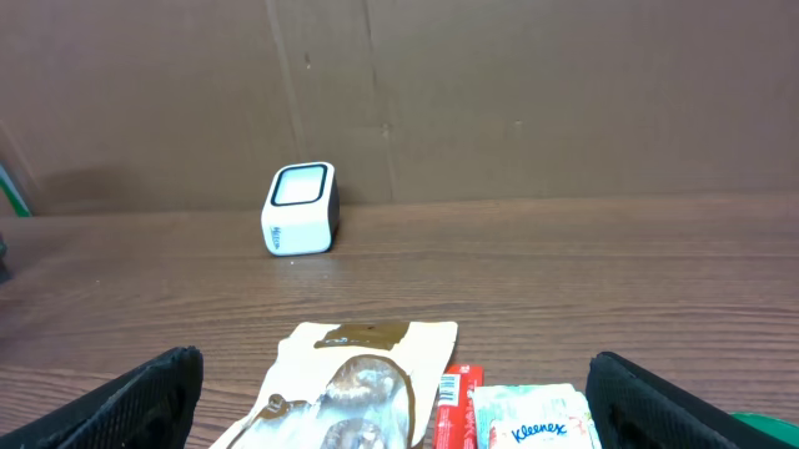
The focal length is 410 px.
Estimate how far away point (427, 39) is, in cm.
54.6
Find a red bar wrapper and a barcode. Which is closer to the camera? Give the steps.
Red bar wrapper: at (456, 429), depth ≈ 27.0 cm
Barcode: at (451, 379), depth ≈ 30.9 cm
Compare the depths: 27.0 < 30.9
Closer to the camera: red bar wrapper
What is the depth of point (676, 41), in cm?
48.8
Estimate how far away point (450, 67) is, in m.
0.56
